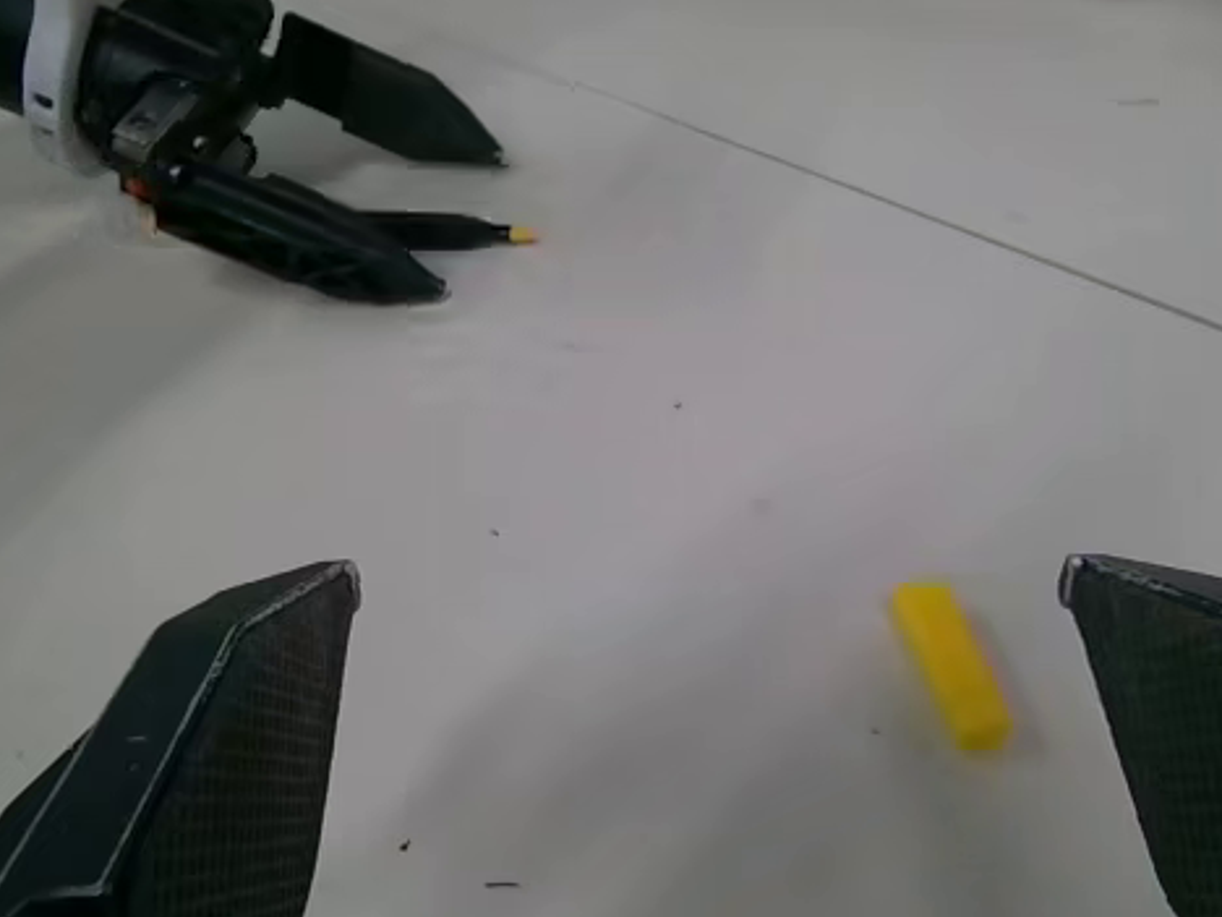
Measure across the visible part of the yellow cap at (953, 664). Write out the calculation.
Actual span: about 3.5 cm
Opposite edges: (911, 583), (996, 747)
Apparent span = sqrt((996 - 911)^2 + (747 - 583)^2) = 185 px
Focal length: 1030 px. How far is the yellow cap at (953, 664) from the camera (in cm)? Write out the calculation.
Depth = focal length * actual span / apparent span = 1030 * 3.5 / 185 = 19.5 cm
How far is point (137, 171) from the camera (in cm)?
27.7
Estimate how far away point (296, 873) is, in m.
0.083
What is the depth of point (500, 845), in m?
0.184
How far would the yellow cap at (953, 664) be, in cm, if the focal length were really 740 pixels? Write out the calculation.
Depth = focal length * actual span / apparent span = 740 * 3.5 / 185 = 14.0 cm
